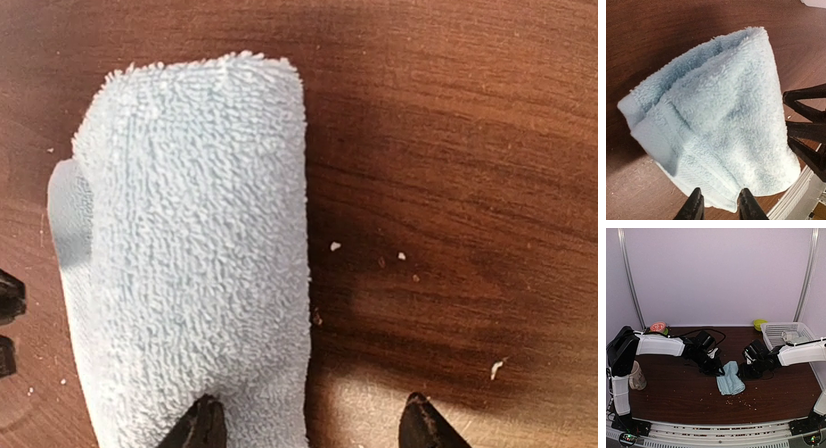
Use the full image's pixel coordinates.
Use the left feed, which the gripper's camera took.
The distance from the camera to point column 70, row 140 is 16.8 cm.
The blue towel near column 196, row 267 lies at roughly 7.7 cm from the camera.
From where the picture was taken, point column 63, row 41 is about 17.0 cm away.
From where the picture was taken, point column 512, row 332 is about 10.5 cm away.
